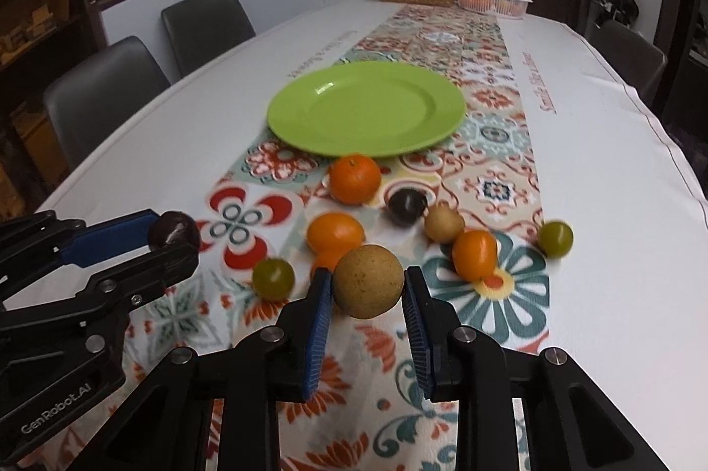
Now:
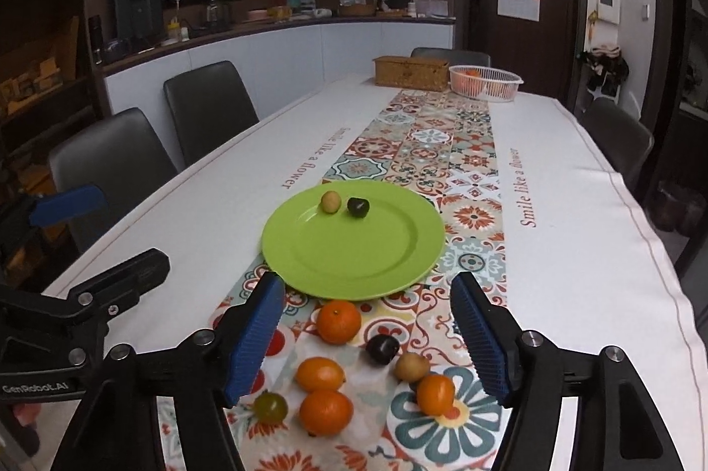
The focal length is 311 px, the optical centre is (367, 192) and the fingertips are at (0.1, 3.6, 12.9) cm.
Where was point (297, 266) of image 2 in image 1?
[306, 131]
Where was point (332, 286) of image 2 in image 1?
[345, 146]
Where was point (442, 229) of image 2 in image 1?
[462, 101]
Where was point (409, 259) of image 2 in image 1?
[429, 123]
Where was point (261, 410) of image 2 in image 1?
[260, 282]
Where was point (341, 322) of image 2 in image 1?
[358, 172]
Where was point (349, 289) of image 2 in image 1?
[365, 147]
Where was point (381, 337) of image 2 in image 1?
[405, 192]
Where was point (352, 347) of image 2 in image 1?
[370, 209]
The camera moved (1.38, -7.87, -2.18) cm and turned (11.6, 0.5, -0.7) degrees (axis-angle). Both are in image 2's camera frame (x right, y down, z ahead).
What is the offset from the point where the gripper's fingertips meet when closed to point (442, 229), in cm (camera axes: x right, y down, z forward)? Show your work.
In image 1: (462, 101)
Lens distortion: too large to triangulate
Depth ≈ 36.0 cm
Right of the camera ≈ 8.8 cm
Down from the camera ≈ 4.4 cm
From the fingertips = (right, down, depth) − fingertips = (8.8, 4.4, 36.0) − (0.1, 3.6, 12.9) = (8.7, 0.8, 23.1) cm
Is that point where the fingertips would close? no
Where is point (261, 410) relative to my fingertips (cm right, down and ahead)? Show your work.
In image 1: (260, 282)
Lens distortion: too large to triangulate
Depth ≈ 18.1 cm
Right of the camera ≈ -8.0 cm
Down from the camera ≈ 16.4 cm
From the fingertips = (right, down, depth) − fingertips = (-8.0, 16.4, 18.1) − (0.1, 3.6, 12.9) = (-8.1, 12.8, 5.2) cm
Is that point where the fingertips would close? no
